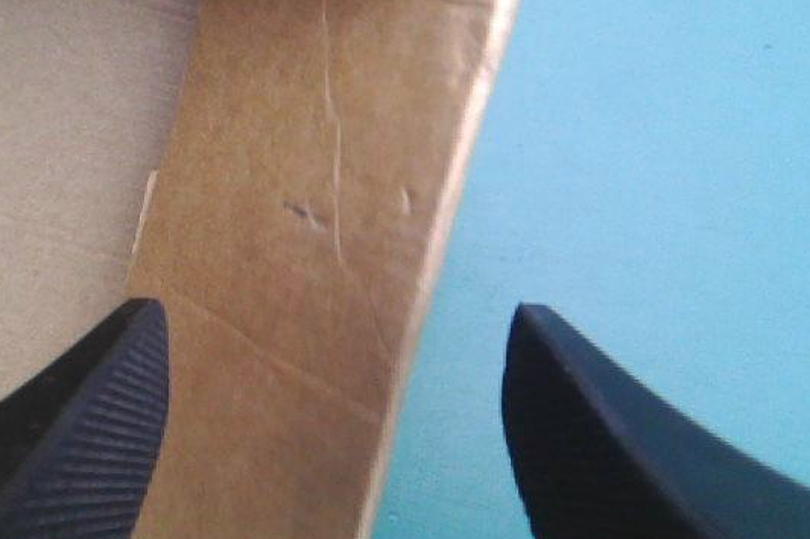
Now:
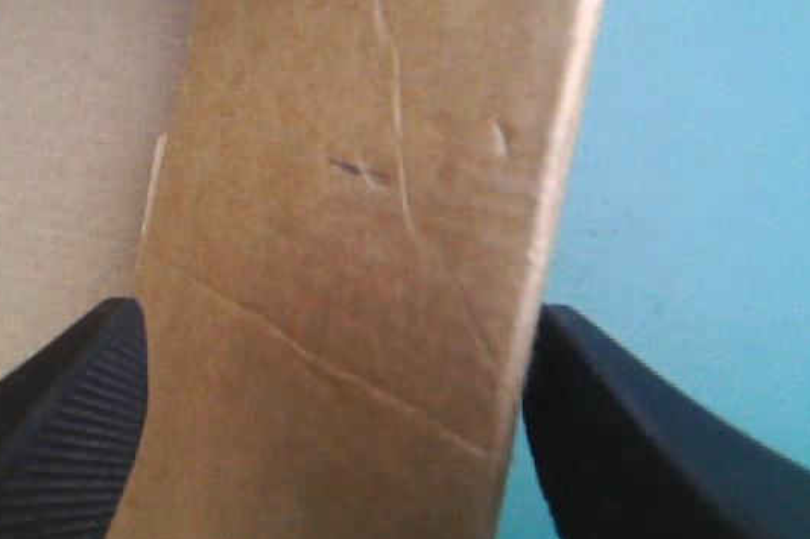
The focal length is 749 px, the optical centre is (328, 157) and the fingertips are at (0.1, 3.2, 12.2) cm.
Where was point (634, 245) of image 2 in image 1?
[533, 269]
